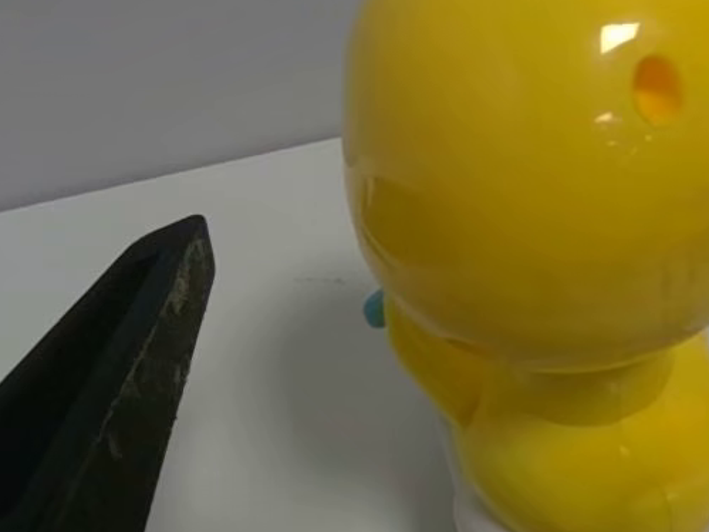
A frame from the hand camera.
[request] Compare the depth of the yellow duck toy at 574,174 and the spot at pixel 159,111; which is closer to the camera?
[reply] The yellow duck toy at 574,174
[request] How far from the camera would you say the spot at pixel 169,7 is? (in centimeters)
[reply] Approximately 23.6 centimeters
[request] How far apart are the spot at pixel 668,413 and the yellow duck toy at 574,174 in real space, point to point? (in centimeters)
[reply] Approximately 5.5 centimeters
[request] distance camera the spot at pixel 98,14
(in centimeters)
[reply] Approximately 23.6 centimeters
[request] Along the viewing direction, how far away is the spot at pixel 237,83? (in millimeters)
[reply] Approximately 254 millimeters
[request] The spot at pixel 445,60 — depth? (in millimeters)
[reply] Approximately 85 millimeters
